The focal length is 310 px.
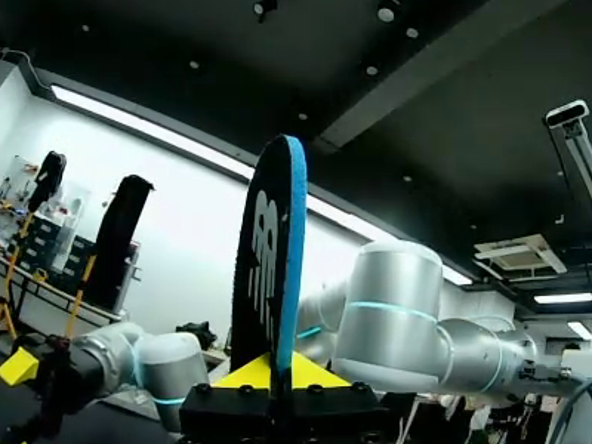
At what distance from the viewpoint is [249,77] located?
296.7 cm

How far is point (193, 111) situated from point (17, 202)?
2188 millimetres

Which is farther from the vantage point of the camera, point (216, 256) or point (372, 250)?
point (216, 256)

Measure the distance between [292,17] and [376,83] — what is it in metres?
0.864

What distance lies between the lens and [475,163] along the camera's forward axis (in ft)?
9.722

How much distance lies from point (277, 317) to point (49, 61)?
398.1 cm

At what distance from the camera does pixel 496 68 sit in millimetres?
1834

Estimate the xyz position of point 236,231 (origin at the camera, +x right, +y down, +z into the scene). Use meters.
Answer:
(-0.635, 0.101, 3.277)

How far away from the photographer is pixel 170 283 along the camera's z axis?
2.871m

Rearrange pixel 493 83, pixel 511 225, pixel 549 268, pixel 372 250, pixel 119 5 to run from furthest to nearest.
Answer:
pixel 511 225 → pixel 549 268 → pixel 119 5 → pixel 493 83 → pixel 372 250

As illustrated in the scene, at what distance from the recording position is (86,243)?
2264 millimetres

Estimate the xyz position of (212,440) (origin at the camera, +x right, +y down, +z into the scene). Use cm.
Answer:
(-2.2, 5.7, 6.6)

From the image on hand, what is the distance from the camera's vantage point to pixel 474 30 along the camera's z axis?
1.346m

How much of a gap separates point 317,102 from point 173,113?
148.0 centimetres

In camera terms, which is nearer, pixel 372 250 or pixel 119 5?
pixel 372 250

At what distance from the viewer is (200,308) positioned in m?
2.935

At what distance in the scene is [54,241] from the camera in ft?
7.044

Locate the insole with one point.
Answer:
(273,270)
